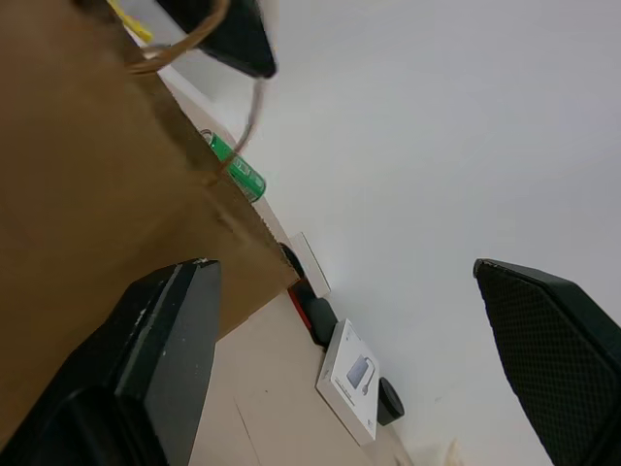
depth to the surface at x=407, y=420: 65.0cm
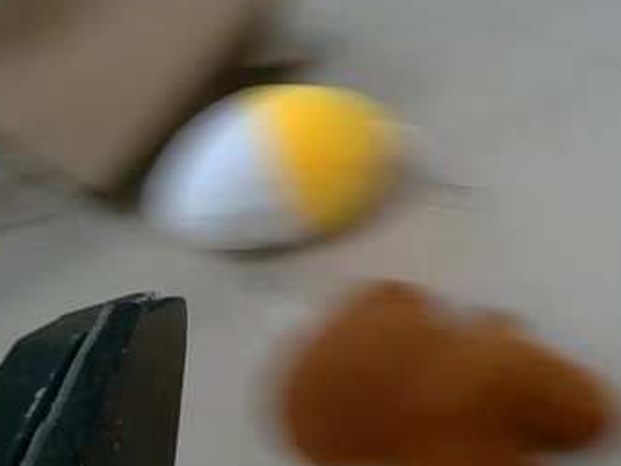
depth to the egg at x=266, y=161: 26.0cm
